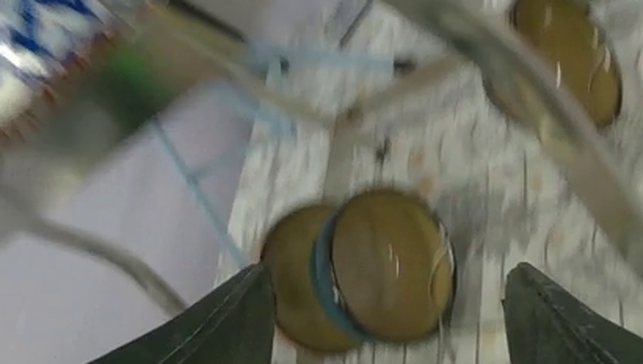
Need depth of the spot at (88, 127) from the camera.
24.4 centimetres
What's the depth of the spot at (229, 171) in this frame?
107.2 centimetres
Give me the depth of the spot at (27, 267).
88.0 centimetres
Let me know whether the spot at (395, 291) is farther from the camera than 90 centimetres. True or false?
false
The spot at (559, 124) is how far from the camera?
25.2 centimetres
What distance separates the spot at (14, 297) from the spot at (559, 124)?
78.4 centimetres
